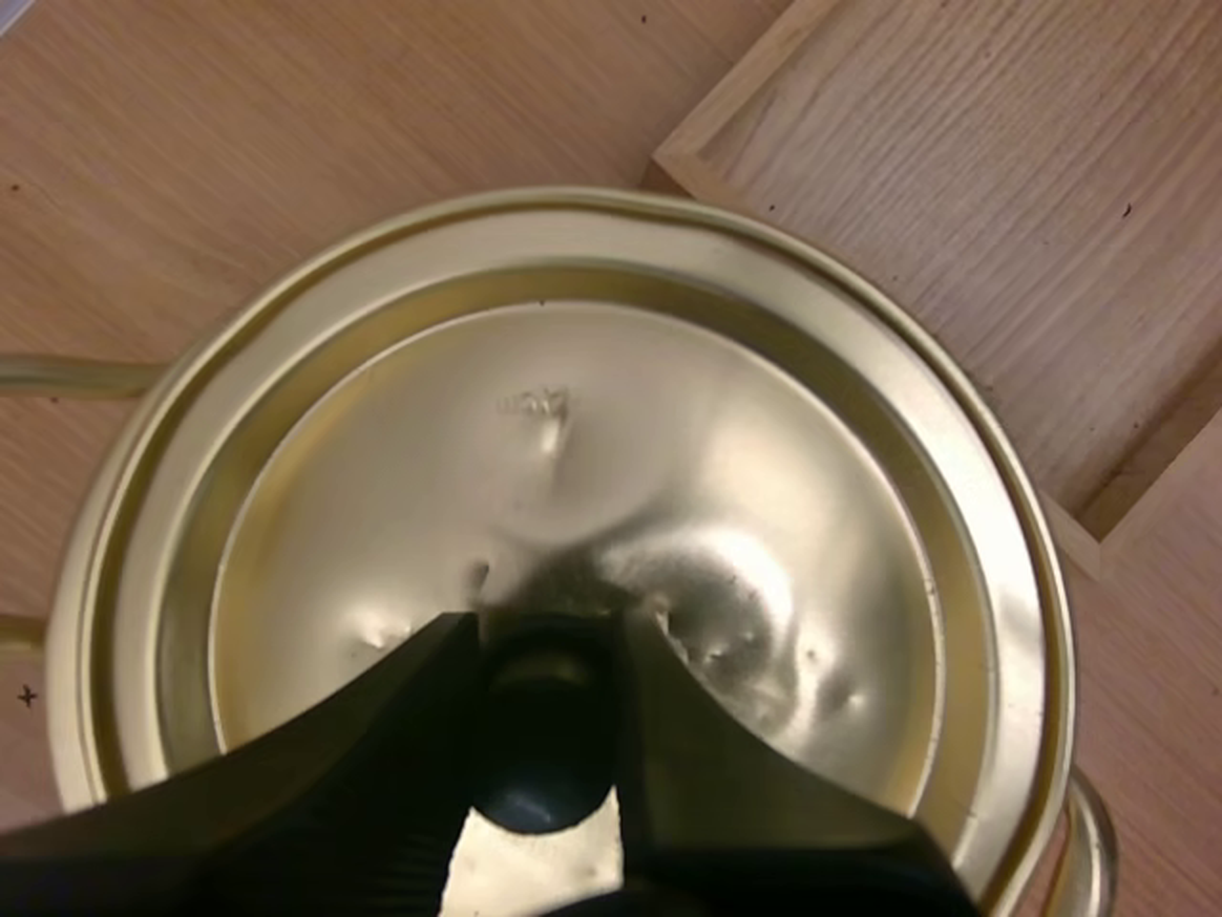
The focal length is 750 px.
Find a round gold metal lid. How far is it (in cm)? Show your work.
Position in the image: (510, 392)
Endpoints: (103, 473), (1056, 571)
Size in the image = √((1056 - 103)² + (571 - 473)²) = 958 px
Physical size ≈ 16.5 cm
Depth = focal length × physical size / size in the image = 750 × 16.5 / 958 = 12.9 cm
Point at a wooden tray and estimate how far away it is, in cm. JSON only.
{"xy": [1007, 161], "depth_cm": 20.4}
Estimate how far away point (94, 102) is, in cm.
19.5
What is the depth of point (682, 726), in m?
0.085
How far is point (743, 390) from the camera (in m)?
0.135
